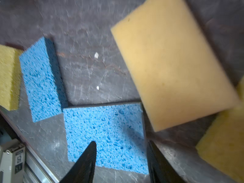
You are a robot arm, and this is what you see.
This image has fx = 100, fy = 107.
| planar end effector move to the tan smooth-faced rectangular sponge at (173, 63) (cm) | 5.0 to the right, 6.5 up |
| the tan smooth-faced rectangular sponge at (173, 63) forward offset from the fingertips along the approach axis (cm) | 3.1 |
